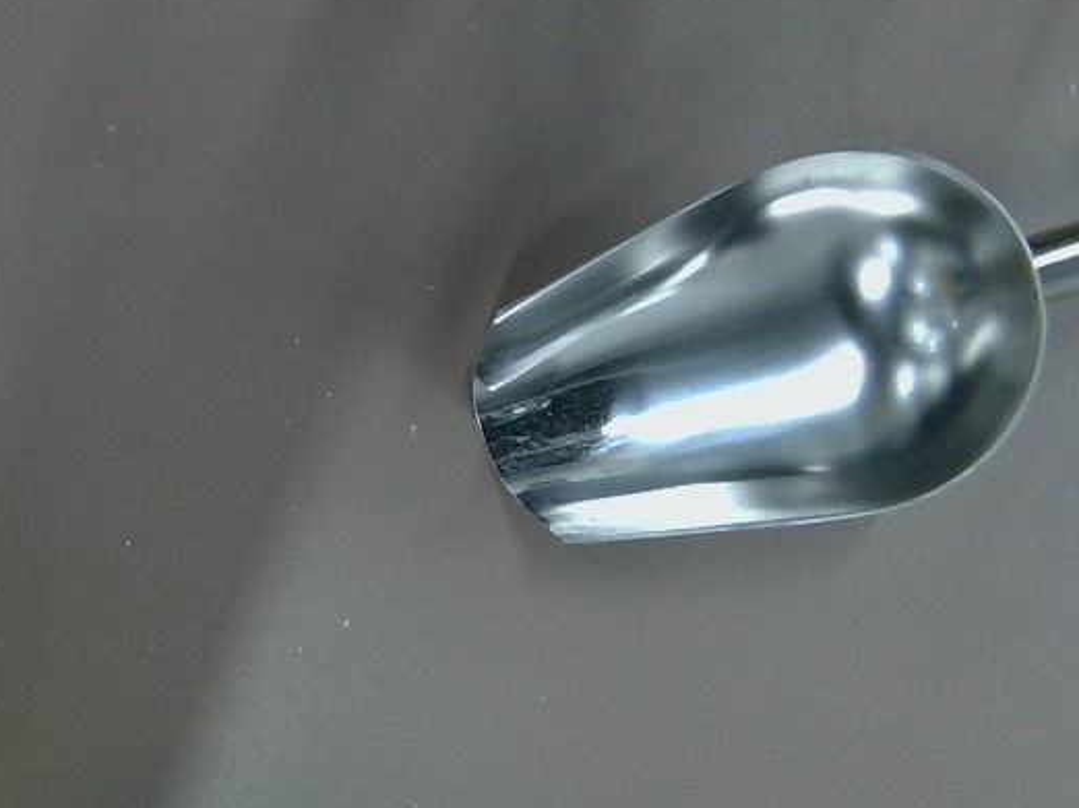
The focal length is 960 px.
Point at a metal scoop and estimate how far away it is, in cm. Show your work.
Position in the image: (811, 348)
Endpoints: (476, 369), (1042, 317)
Apparent size = sqrt((1042 - 476)^2 + (369 - 317)^2) = 568 px
True size: about 14.7 cm
Distance from the camera = focal length * true size / apparent size = 960 * 14.7 / 568 = 24.8 cm
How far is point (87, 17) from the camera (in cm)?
28.1
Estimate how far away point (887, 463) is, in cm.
25.1
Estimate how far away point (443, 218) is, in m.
0.286
